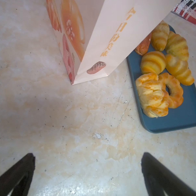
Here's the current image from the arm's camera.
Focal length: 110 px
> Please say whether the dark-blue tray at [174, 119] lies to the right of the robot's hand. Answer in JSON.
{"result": true}
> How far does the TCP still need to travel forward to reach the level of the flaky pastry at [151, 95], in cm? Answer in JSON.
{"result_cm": 18.8}
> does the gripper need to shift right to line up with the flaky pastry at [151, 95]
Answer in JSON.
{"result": true}
